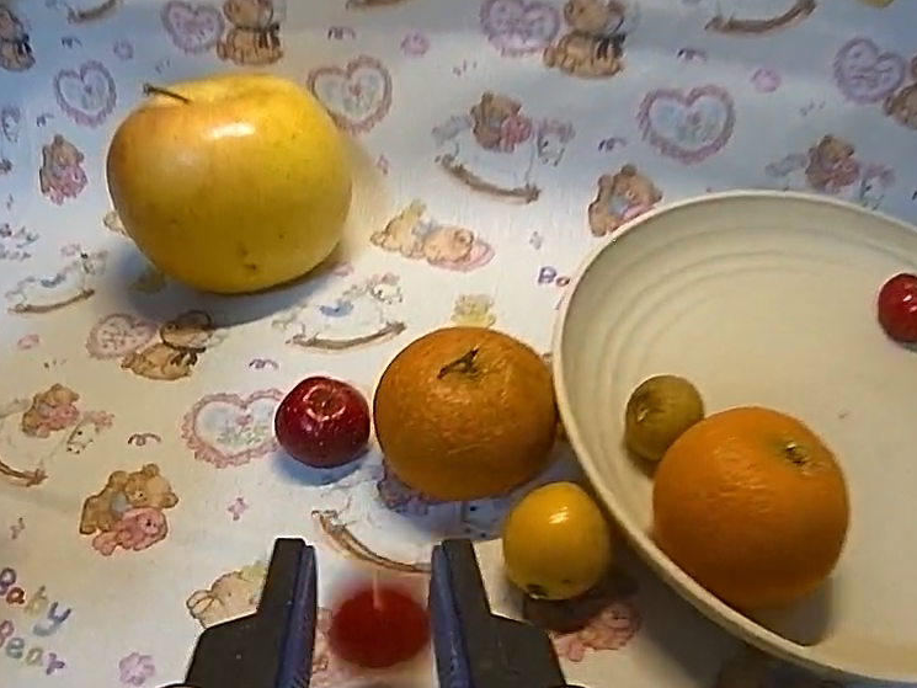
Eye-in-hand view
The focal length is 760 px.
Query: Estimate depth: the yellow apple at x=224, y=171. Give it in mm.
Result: 238 millimetres
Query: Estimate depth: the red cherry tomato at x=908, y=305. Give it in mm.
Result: 219 millimetres
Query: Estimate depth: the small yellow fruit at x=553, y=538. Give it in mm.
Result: 171 millimetres
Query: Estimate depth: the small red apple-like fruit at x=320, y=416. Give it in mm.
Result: 213 millimetres
